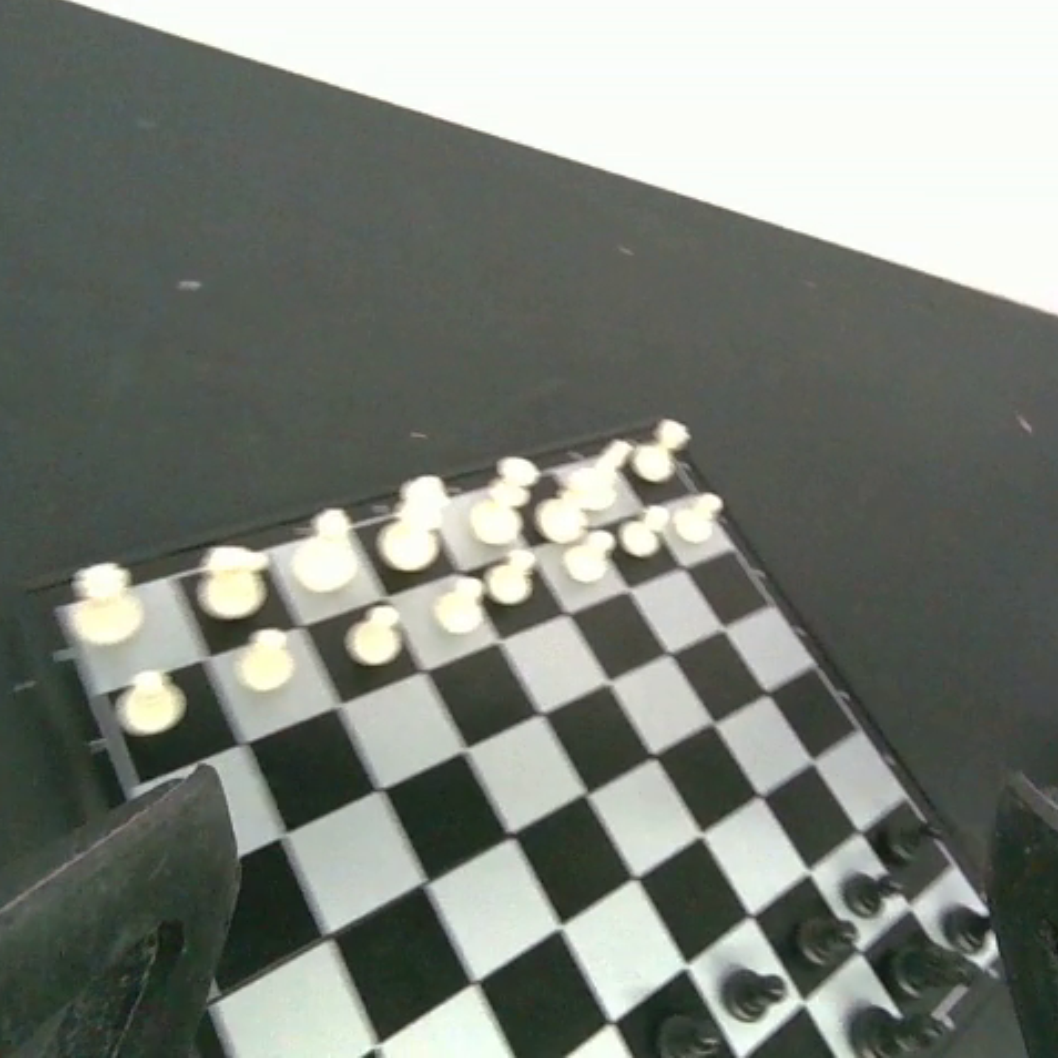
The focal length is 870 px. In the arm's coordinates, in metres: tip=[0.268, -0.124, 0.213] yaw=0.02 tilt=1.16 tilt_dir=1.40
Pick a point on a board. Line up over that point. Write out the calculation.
Board: pixel (520, 837)
Where the gripper would land: (335, 1050)
Offset right in the image ≈ 0.046 m
Offset up in the image ≈ 0.064 m
Image right, in the arm's axes = (cos(yaw), sin(yaw)) = (cos(0.02), sin(0.02)) = (1.000, 0.020)
Image up, in the arm's axes = (-sin(yaw), cos(yaw)) = (-0.020, 1.000)
Move = offset right × image right + offset up × image up = 0.046 × (1.000, 0.020) + 0.064 × (-0.020, 1.000) = (0.045, 0.065) m
Target = tip + move = (0.268, -0.124) + (0.045, 0.065) = (0.313, -0.059) m
Length of the move = √(0.045² + 0.065²) = 0.079 m
Already lined up (within 0.02 m)? 0.079 ≥ 0.02, so no
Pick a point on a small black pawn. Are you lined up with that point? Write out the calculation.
Small black pawn: pixel (750, 992)
Where the gripper would land: (335, 1050)
Offset right in the image ≈ 0.122 m
Offset up in the image ≈ 0.023 m
Image right, in the arm's axes = (cos(yaw), sin(yaw)) = (cos(0.02), sin(0.02)) = (1.000, 0.020)
Image up, in the arm's axes = (-sin(yaw), cos(yaw)) = (-0.020, 1.000)
Move = offset right × image right + offset up × image up = 0.122 × (1.000, 0.020) + 0.023 × (-0.020, 1.000) = (0.122, 0.025) m
Target = tip + move = (0.268, -0.124) + (0.122, 0.025) = (0.390, -0.099) m
Length of the move = √(0.122² + 0.025²) = 0.125 m
Lined up (within 0.02 m)? 0.125 ≥ 0.02, so no
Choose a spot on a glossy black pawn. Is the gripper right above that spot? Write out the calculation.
Glossy black pawn: pixel (823, 937)
Where the gripper would land: (335, 1050)
Offset right in the image ≈ 0.153 m
Offset up in the image ≈ 0.042 m
Image right, in the arm's axes = (cos(yaw), sin(yaw)) = (cos(0.02), sin(0.02)) = (1.000, 0.020)
Image up, in the arm's axes = (-sin(yaw), cos(yaw)) = (-0.020, 1.000)
Move = offset right × image right + offset up × image up = 0.153 × (1.000, 0.020) + 0.042 × (-0.020, 1.000) = (0.152, 0.045) m
Target = tip + move = (0.268, -0.124) + (0.152, 0.045) = (0.420, -0.079) m
Length of the move = √(0.152² + 0.045²) = 0.159 m
Lined up (within 0.02 m)? 0.159 ≥ 0.02, so no
